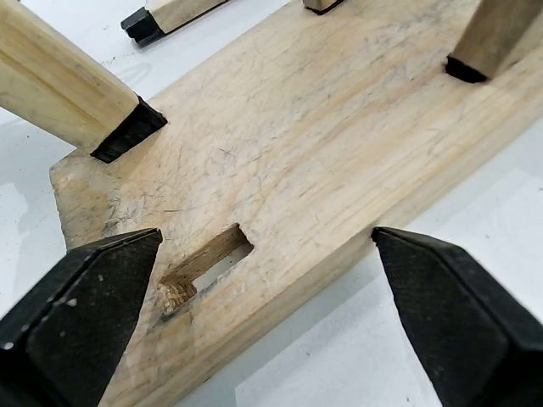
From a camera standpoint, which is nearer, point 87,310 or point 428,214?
point 87,310

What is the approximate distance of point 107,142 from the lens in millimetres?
145

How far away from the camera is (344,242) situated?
88 millimetres

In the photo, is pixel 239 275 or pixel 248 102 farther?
pixel 248 102

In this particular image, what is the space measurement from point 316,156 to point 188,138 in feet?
0.221

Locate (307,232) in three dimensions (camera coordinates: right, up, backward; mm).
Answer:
(14, -5, -92)

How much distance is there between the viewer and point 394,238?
0.263 feet

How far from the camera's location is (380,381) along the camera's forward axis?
0.089m

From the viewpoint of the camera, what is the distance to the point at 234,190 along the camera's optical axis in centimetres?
10.9

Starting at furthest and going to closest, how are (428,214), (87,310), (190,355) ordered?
1. (428,214)
2. (190,355)
3. (87,310)

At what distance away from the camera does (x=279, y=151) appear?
113 millimetres

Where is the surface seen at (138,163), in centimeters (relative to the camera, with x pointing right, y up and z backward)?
(-7.1, 3.1, -14.0)

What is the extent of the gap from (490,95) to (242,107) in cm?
10.6

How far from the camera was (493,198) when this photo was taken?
0.341 feet

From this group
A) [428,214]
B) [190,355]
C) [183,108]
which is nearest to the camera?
[190,355]

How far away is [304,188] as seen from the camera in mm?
101

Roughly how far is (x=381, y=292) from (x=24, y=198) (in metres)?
0.241

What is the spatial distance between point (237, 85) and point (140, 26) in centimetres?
15.1

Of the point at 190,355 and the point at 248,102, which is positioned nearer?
the point at 190,355

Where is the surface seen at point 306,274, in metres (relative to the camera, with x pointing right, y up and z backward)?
(0.013, -0.019, -0.087)

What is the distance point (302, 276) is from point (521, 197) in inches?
3.66

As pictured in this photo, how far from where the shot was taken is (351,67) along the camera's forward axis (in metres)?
0.124

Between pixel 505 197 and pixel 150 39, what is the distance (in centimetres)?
29.1
